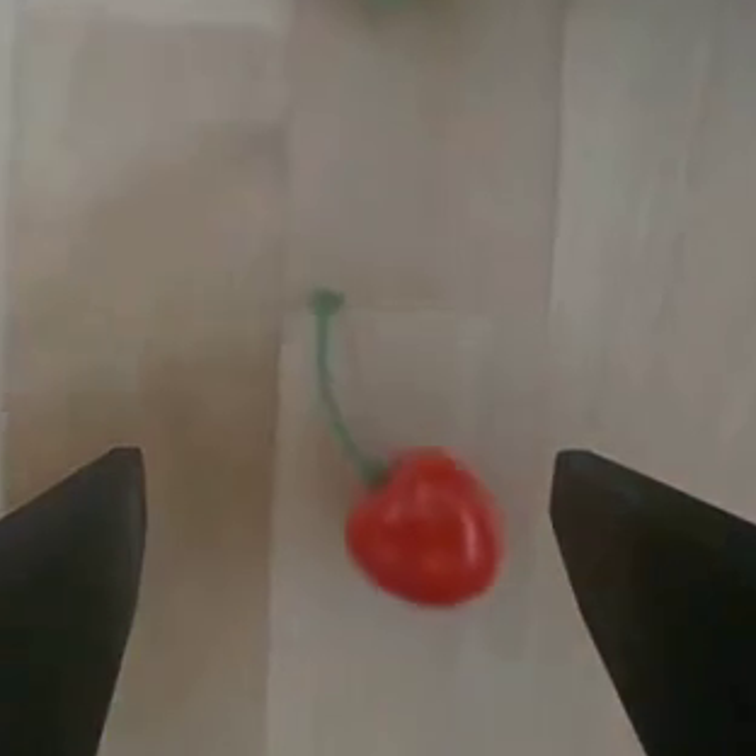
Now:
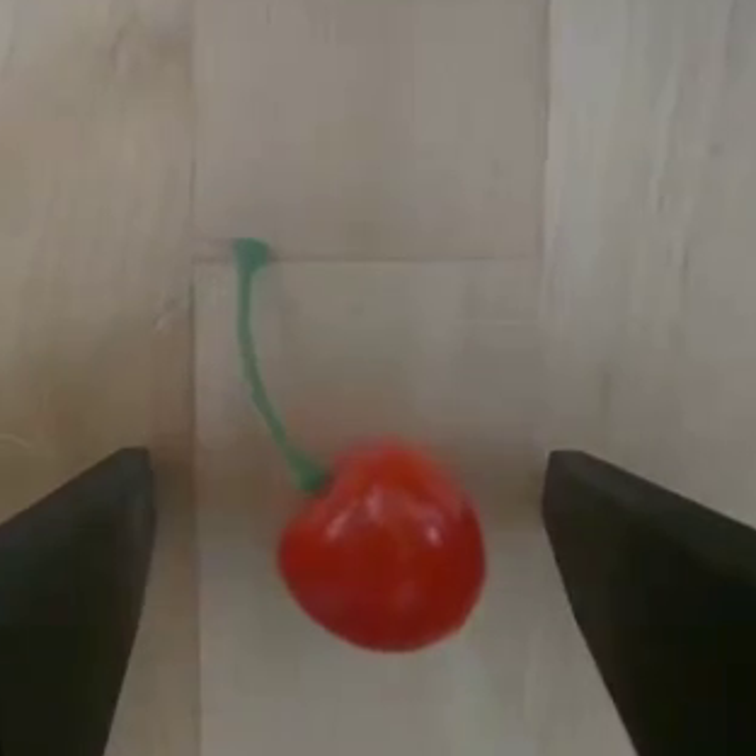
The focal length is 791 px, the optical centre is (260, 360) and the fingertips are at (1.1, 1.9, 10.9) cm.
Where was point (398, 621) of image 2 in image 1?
[438, 585]
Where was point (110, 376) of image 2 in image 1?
[212, 390]
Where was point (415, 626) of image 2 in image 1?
[451, 589]
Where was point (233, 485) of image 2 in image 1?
[309, 478]
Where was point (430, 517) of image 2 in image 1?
[464, 505]
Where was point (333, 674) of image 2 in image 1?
[383, 627]
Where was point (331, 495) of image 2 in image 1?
[388, 487]
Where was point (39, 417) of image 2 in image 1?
[156, 421]
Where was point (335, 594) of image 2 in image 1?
[389, 564]
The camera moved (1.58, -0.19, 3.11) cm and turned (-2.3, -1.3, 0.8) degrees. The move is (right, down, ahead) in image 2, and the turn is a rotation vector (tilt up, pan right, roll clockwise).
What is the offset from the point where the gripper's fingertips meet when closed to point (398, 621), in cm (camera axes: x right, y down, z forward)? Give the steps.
Same point in image 1: (438, 585)
Lens distortion: small
Corrected for the turn = (438, 585) rotated by (2.3, 1.3, -0.8) degrees = (458, 550)
Shift in y = 550 - 621 = -71 px
Pixels from centre = 550 - 360 = 190 px
Depth = (focal length · move down - pixels from centre · move ahead) / shift = (791 · (-0.19) - 190 · 3.11) / (-71) = (-150.29 - 590.9) / (-71) = -741.19 / (-71) = 10.4 cm
Right of the camera = (x - centre x) · depth / focal length = (398 - 260) · 10.4 / 791 = 1.8 cm
Down from the camera = (y - centre y) · depth / focal length = (621 - 360) · 10.4 / 791 = 3.4 cm
From the fingertips = (right, down, depth) - fingertips = (1.8, 3.4, 10.4) - (1.1, 1.9, 10.9) = (0.7, 1.5, -0.5) cm
Would closing now pinch that exact spot? maybe
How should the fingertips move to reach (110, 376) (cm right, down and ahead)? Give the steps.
Same point in image 1: (212, 390)
Lens distortion: small
Corrected for the turn = (212, 390) rotated by (2.3, 1.3, -0.8) degrees = (230, 359)
Shift in x = 230 - 110 = 120 px
Pixels from centre = 230 - 260 = -30 px
Depth = (focal length · move right - pixels from centre · move ahead) / shift = (791 · 1.58 - (-30) · 3.11) / 120 = (1249.78 - (-93.3)) / 120 = 1343.08 / 120 = 11.2 cm
Right of the camera = (x - centre x) · depth / focal length = (110 - 260) · 11.2 / 791 = -2.1 cm
Down from the camera = (y - centre y) · depth / focal length = (376 - 360) · 11.2 / 791 = 0.2 cm
From the fingertips = (right, down, depth) - fingertips = (-2.1, 0.2, 11.2) - (1.1, 1.9, 10.9) = (-3.2, -1.7, 0.3) cm
Would closing now pinch that exact spot? maybe
